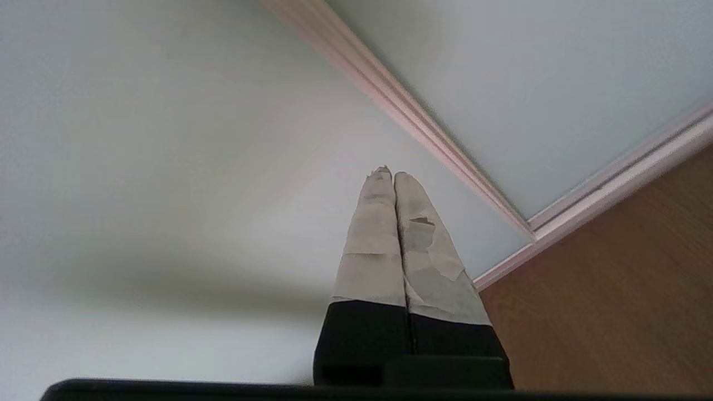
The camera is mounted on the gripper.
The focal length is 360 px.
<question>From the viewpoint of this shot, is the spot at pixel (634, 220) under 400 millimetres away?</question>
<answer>nope</answer>
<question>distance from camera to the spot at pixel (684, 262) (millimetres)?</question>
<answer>724 millimetres</answer>
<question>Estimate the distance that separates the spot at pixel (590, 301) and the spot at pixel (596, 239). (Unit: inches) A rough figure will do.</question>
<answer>6 inches</answer>
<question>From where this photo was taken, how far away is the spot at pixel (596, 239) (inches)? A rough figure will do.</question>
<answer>32 inches</answer>
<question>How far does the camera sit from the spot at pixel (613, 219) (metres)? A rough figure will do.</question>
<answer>0.81 metres</answer>
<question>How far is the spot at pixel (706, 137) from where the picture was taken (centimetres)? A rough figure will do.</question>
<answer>72 centimetres</answer>
